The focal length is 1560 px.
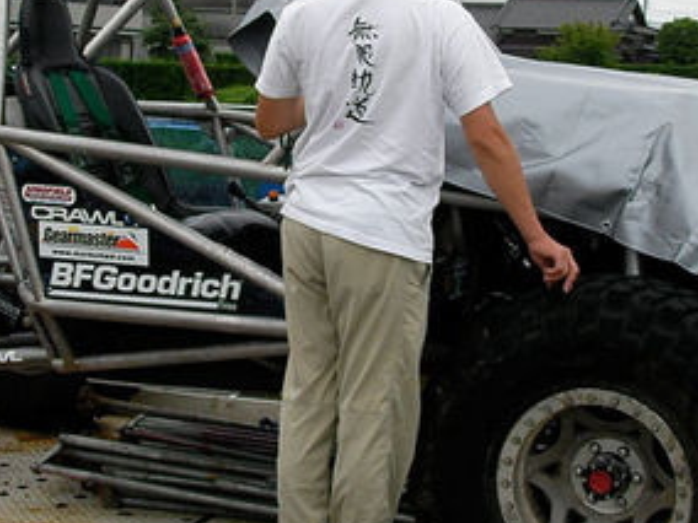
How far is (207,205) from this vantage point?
5909 mm

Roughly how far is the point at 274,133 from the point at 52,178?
3.93 ft

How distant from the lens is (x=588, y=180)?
4.01 meters

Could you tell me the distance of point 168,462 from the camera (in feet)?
17.5

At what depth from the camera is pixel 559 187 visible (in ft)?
13.2

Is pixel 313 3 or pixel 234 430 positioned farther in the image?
pixel 234 430

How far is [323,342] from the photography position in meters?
3.77

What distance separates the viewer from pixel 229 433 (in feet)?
18.4

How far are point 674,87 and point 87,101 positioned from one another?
192 cm

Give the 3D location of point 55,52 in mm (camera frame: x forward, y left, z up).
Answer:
(5139, 971, 691)

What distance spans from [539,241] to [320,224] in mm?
523

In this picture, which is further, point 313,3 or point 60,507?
point 60,507

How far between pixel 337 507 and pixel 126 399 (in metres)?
2.96

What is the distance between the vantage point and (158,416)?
19.5 ft

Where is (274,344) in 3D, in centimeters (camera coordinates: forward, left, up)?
(439, 21, -23)

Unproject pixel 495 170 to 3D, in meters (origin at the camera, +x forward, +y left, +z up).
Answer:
(3.63, -0.34, 0.21)

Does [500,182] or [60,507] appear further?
[60,507]

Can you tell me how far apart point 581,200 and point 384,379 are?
746mm

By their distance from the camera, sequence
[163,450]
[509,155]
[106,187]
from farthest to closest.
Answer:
[163,450]
[106,187]
[509,155]

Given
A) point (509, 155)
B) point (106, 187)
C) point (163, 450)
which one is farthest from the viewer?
point (163, 450)

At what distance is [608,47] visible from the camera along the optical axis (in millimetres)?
43612

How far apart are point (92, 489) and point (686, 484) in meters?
2.35

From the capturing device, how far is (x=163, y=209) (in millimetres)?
5124
